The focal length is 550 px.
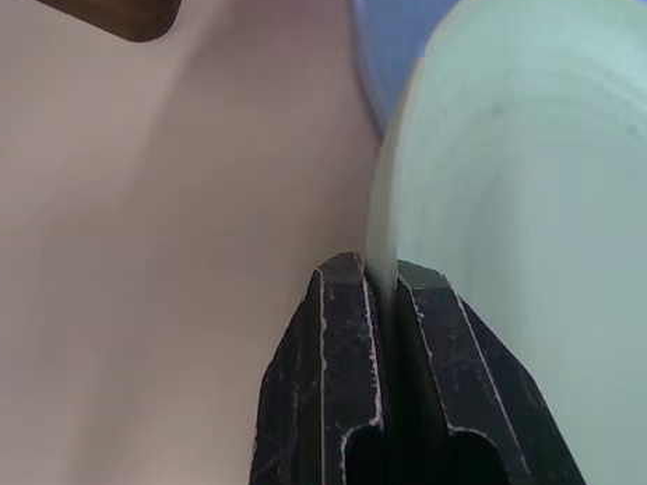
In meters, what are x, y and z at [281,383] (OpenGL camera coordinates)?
(-0.005, -0.017, -0.067)

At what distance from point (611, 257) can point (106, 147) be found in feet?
0.451

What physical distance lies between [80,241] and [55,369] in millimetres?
29

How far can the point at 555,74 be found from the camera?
0.490ft

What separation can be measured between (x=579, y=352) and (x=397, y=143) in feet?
0.251

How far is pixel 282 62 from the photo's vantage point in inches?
6.45

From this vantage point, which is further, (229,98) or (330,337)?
(229,98)

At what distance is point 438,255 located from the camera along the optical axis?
0.392 ft

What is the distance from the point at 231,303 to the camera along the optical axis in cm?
14.1

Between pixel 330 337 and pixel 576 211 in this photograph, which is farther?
pixel 576 211

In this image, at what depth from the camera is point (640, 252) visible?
0.160 m

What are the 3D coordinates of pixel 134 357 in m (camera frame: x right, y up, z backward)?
(-0.043, -0.026, -0.128)

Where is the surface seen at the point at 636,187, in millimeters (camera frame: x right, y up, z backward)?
(96, 17, -166)

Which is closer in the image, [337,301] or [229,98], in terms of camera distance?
[337,301]

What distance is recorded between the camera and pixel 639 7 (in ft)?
0.527

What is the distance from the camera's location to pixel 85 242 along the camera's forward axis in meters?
0.130

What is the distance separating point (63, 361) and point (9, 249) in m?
0.028

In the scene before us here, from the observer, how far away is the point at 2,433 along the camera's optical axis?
0.375ft

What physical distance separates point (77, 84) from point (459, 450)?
0.412 feet

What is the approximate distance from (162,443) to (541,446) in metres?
0.091

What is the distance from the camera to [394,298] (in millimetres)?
80
